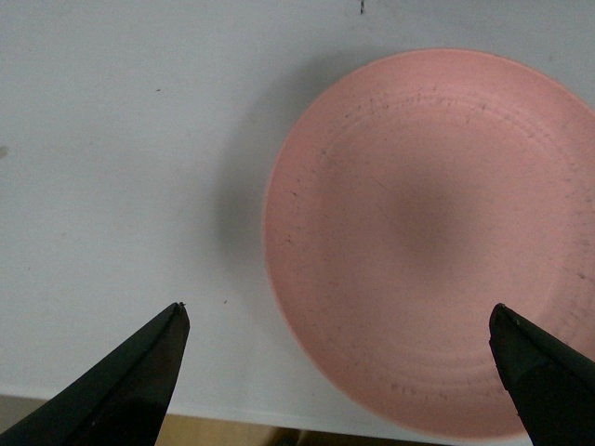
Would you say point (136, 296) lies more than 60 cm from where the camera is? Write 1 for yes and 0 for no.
0
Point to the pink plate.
(428, 242)
